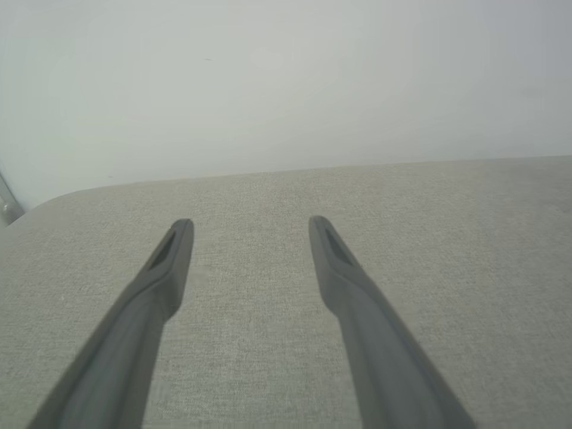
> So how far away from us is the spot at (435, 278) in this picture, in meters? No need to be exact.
0.26 m
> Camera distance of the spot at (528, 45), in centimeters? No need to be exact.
55 cm
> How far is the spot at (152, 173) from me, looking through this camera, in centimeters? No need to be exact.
66 cm
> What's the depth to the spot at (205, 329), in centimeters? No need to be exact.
22 cm
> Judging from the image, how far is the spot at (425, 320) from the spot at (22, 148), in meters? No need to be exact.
0.86 m
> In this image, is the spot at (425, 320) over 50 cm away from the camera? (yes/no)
no
